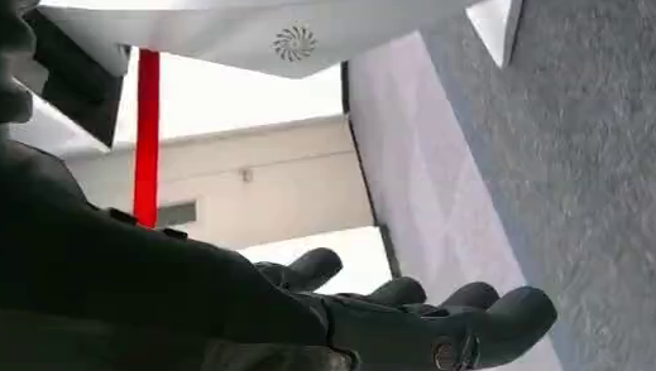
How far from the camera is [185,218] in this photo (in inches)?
167.39

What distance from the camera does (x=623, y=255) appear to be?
3.117 ft

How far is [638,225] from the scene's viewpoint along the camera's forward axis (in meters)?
0.882

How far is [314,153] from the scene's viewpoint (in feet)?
14.593

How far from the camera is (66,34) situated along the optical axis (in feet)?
3.663

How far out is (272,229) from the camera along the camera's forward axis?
4.159 metres

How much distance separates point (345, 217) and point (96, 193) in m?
1.930

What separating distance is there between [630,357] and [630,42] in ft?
2.001

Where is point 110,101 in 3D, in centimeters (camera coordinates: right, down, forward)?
(-43.6, -17.4, 116.9)

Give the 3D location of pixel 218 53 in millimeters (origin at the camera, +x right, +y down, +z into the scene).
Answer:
(-228, -282, 1183)

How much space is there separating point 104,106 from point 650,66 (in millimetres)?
1010

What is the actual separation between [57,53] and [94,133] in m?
0.161

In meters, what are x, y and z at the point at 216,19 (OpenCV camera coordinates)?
(-0.222, -0.340, 1.130)

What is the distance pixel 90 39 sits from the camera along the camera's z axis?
1.124 m

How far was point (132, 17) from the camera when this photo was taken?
110.3 cm

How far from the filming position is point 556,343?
1327 millimetres
